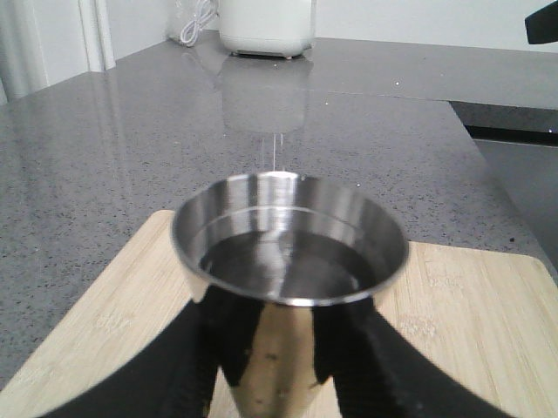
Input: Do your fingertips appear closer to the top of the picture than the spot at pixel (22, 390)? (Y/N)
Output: Y
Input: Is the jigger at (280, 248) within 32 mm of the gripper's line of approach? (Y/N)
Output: Y
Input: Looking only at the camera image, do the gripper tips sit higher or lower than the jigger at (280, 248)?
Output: lower
